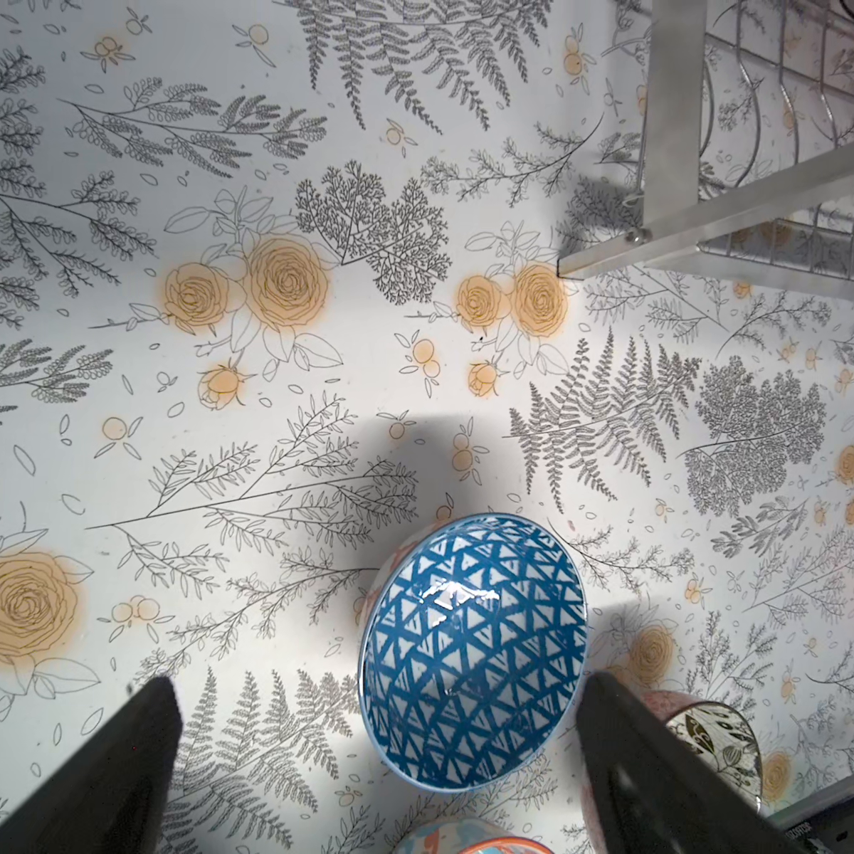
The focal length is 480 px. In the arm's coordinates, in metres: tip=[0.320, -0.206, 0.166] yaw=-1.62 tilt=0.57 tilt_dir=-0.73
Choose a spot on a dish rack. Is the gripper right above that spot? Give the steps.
Dish rack: at (830, 188)
Going straight down, the gripper lands at: (259, 527)
Error right in the image: about 0.174 m
Error up in the image: about 0.124 m
Image right, in the arm's axes = (cos(yaw), sin(yaw)) = (cos(-1.62), sin(-1.62)) = (-0.049, -0.999)
Image up, in the arm's axes = (-sin(yaw), cos(yaw)) = (0.999, -0.049)
Move = error right * image right + error up * image up = 0.174 * (-0.049, -0.999) + 0.124 * (0.999, -0.049) = (0.115, -0.180) m
Target = tip + move = (0.320, -0.206) + (0.115, -0.180) = (0.435, -0.386) m
Distance to move = sqrt(0.115^2 + (-0.180)^2) = 0.214 m
Lined up (within 0.02 m)? 0.214 >= 0.02, so no
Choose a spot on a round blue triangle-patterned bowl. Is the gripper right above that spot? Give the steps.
Round blue triangle-patterned bowl: at (474, 635)
Going straight down, the gripper lands at: (259, 527)
Error right in the image: about 0.112 m
Error up in the image: about -0.063 m
Image right, in the arm's axes = (cos(yaw), sin(yaw)) = (cos(-1.62), sin(-1.62)) = (-0.049, -0.999)
Image up, in the arm's axes = (-sin(yaw), cos(yaw)) = (0.999, -0.049)
Move = error right * image right + error up * image up = 0.112 * (-0.049, -0.999) + (-0.063) * (0.999, -0.049) = (-0.068, -0.109) m
Target = tip + move = (0.320, -0.206) + (-0.068, -0.109) = (0.252, -0.315) m
Distance to move = sqrt((-0.068)^2 + (-0.109)^2) = 0.128 m
Lined up (within 0.02 m)? 0.128 >= 0.02, so no
